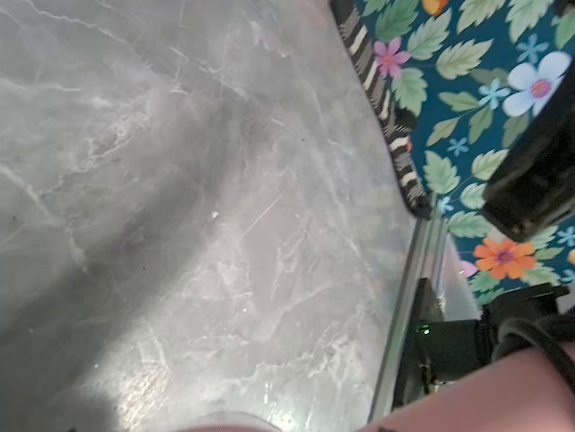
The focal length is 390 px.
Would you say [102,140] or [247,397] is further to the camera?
[247,397]

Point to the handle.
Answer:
[511,417]

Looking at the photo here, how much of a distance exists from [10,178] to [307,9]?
36.7cm

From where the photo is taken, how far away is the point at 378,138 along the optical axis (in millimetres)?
519

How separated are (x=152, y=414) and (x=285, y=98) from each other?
258 millimetres

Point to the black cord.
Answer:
(565, 366)

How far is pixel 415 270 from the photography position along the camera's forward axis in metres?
0.522

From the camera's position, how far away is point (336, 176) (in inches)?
15.54

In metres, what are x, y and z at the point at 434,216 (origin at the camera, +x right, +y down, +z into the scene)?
(0.228, 0.003, 0.665)

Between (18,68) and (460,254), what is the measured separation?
0.754 m

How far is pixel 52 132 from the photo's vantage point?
163mm

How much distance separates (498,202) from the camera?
13.7 centimetres

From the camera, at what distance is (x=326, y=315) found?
0.320m

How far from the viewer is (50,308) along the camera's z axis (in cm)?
14.6

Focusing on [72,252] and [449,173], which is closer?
[72,252]

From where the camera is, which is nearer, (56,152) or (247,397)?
(56,152)

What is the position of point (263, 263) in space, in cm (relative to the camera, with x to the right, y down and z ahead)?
(-1.9, 3.2, 26.8)

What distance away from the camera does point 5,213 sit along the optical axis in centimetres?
14.0

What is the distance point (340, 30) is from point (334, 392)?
1.282 ft
